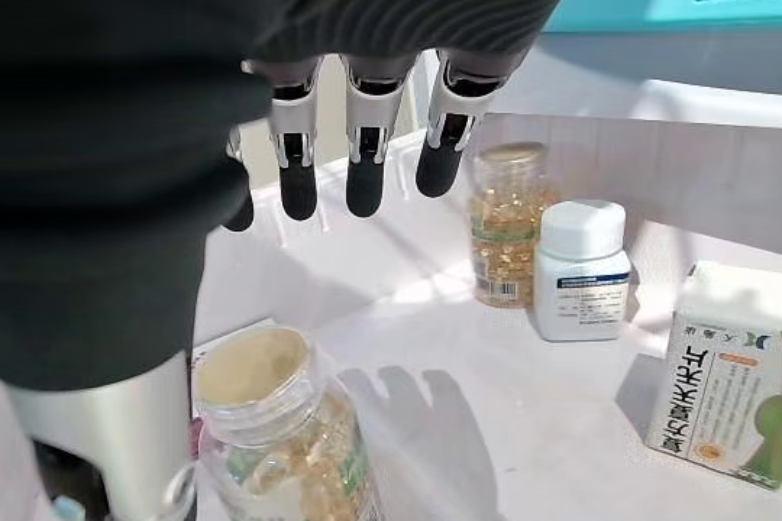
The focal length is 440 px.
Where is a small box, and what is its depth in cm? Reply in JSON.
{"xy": [730, 391], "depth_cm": 15.3}
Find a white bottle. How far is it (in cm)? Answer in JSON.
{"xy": [581, 269], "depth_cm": 22.7}
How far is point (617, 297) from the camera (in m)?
0.23
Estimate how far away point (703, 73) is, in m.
0.15
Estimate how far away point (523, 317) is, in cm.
27.4
